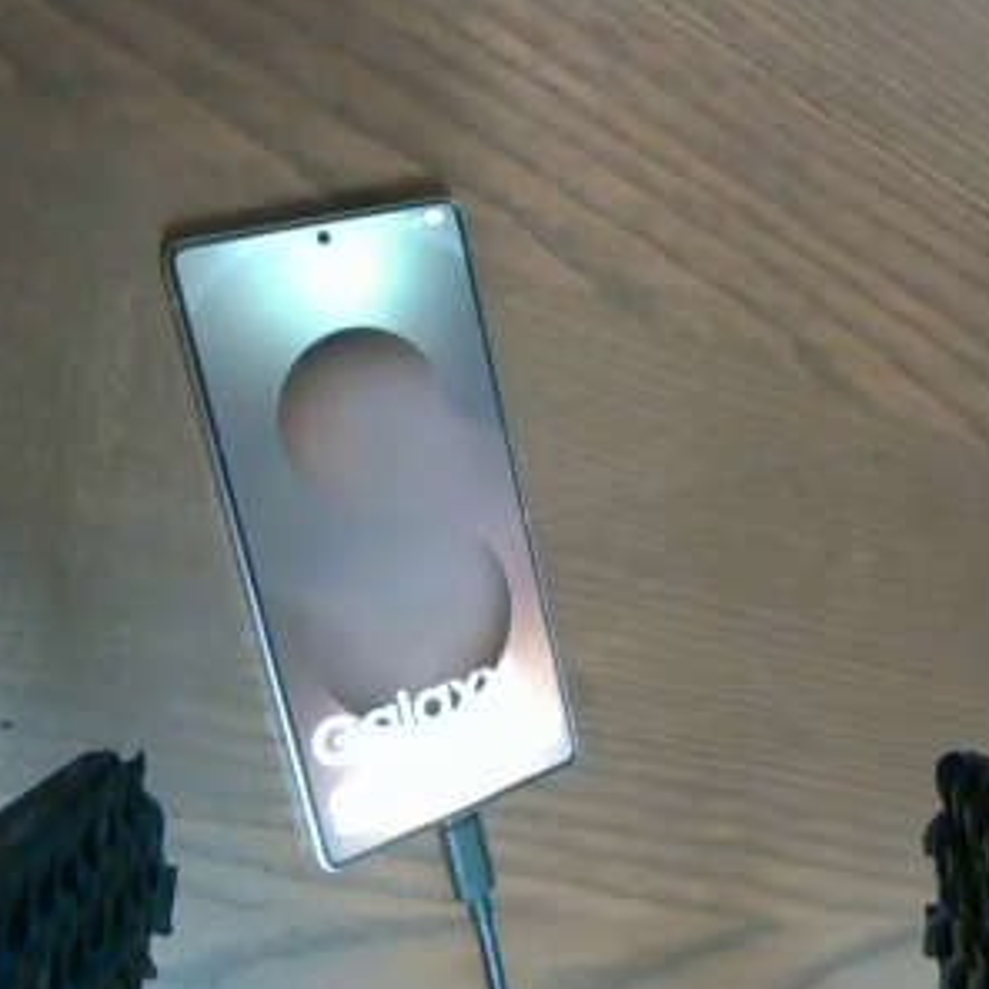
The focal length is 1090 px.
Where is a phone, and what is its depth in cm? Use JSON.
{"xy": [332, 315], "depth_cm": 27.2}
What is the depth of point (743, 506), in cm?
35.3
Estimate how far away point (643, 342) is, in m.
0.33
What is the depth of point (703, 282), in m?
0.34
